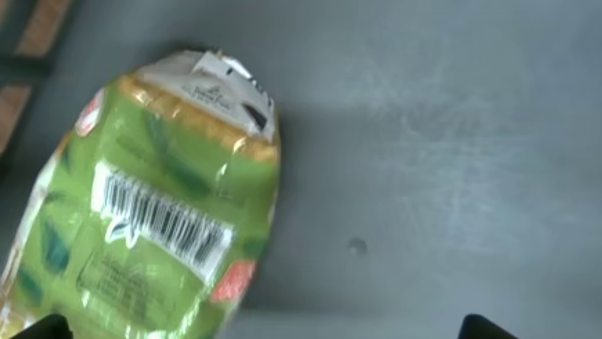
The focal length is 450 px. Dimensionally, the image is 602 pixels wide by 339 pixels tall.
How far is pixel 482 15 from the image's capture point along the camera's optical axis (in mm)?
142

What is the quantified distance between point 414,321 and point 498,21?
0.102 m

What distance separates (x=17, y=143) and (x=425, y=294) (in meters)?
0.151

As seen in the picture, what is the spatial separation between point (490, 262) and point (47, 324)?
0.135 metres

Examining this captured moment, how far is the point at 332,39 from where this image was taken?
14.4 cm

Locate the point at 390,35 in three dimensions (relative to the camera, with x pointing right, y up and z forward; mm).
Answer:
(27, 42, 144)

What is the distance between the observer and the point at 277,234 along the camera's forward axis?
0.521 feet

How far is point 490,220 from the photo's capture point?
0.506 ft

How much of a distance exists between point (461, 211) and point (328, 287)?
0.052 metres

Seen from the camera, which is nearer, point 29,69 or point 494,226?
point 29,69

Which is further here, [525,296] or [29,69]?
[525,296]

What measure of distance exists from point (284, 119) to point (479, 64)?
0.062 m

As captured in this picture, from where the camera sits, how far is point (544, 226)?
154mm

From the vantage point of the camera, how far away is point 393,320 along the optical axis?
0.534 feet

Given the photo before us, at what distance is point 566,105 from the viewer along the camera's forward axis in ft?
0.477

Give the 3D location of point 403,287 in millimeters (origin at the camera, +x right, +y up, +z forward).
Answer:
(35, -41, 160)

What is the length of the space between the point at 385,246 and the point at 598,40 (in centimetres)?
8.8

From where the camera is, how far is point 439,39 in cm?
14.3

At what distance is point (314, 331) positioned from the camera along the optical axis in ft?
0.543

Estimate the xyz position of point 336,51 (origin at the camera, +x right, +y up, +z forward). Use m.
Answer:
(0.011, 0.037, 0.145)
